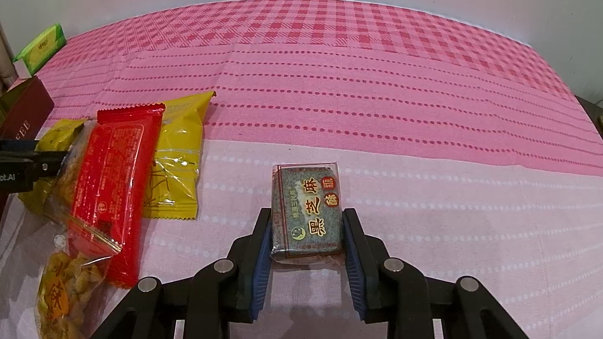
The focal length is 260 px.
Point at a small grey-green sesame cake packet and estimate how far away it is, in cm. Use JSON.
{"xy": [306, 193], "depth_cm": 11.3}
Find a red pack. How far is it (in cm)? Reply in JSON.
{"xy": [114, 176], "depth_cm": 11.7}
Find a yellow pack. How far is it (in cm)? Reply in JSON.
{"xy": [174, 172], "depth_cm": 13.4}
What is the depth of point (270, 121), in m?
0.175
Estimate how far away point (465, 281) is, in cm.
6.2
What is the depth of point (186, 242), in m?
0.119
